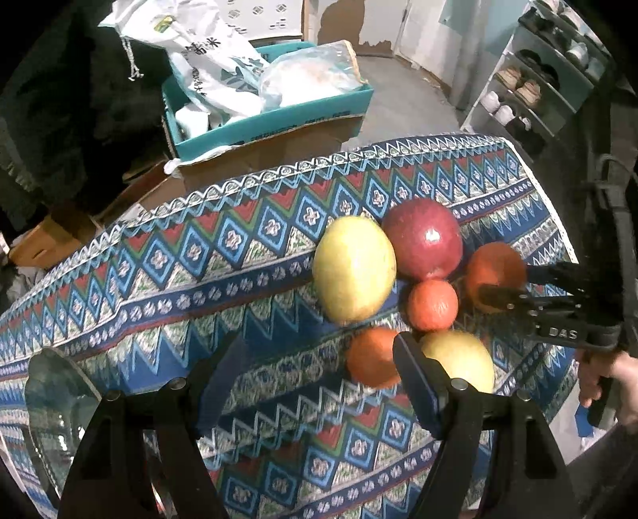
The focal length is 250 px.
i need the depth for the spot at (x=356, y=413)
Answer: 6.8 inches
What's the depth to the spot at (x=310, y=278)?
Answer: 8.2 inches
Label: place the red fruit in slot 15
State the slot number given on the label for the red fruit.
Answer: Slot 15
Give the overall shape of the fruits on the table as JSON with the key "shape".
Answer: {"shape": "round"}
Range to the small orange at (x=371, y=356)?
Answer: 6.2 inches
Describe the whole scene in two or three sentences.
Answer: Several pieces of red, orange and yellow fruit sit on a table covered with a blue patterned cloth, with black gripper jaws in the foreground and another black gripper held by a hand at the right. A clear glass dish is on the left side of the table. Behind the table are a teal box holding plastic bags and a rack of shoes.
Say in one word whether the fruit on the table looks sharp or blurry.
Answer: Sharp
